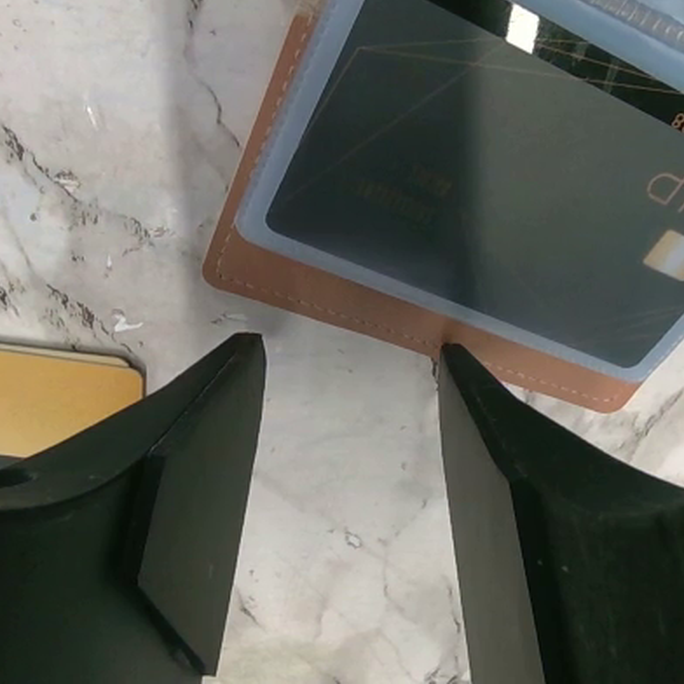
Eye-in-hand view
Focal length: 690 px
(1) What is the depth gap between the gripper fingertips and the silvery-grey credit card at (487, 161), along the approach direction only?
Solution: 0.4 inches
(2) side-to-side offset of the silvery-grey credit card at (487, 161) from fingertips
A. 1.0 inches right B. 1.0 inches left
Solution: A. 1.0 inches right
